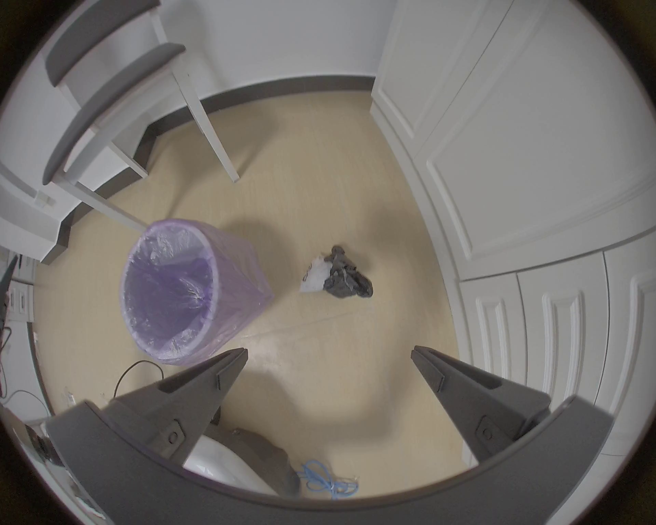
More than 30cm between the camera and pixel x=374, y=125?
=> Yes
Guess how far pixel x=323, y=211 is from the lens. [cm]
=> 52.1
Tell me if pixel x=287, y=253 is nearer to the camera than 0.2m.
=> No
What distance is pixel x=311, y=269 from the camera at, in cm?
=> 43.3
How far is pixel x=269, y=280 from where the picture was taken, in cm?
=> 46.9
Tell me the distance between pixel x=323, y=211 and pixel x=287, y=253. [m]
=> 0.166
